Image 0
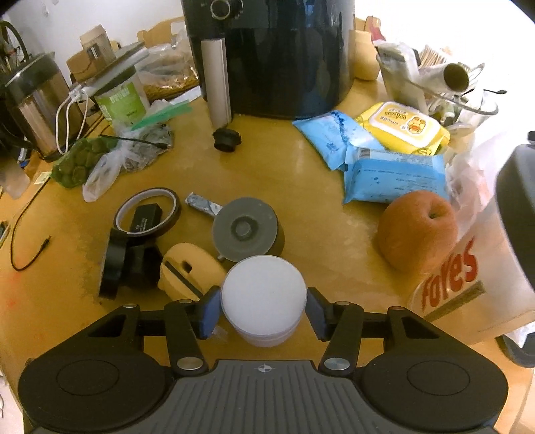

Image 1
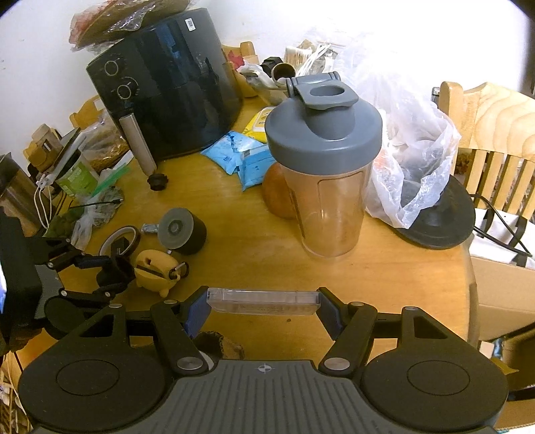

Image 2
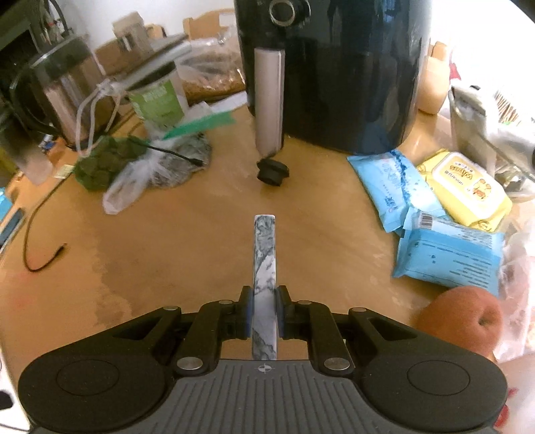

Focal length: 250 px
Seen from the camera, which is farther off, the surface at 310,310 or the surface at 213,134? Probably the surface at 213,134.
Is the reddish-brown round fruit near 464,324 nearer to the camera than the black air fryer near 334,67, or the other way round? That's the reddish-brown round fruit.
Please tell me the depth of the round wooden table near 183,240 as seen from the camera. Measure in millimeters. Roughly 271 mm.
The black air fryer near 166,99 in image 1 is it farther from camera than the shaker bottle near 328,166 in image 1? Yep
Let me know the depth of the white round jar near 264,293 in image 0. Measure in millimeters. Depth: 123 mm.
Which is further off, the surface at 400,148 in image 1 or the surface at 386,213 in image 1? My answer is the surface at 400,148 in image 1.
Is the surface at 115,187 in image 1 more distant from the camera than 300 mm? Yep
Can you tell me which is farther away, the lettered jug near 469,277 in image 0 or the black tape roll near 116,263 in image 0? My answer is the black tape roll.
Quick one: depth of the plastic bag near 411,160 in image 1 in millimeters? Maybe 283 mm.
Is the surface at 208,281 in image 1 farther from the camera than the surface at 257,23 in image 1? Nope
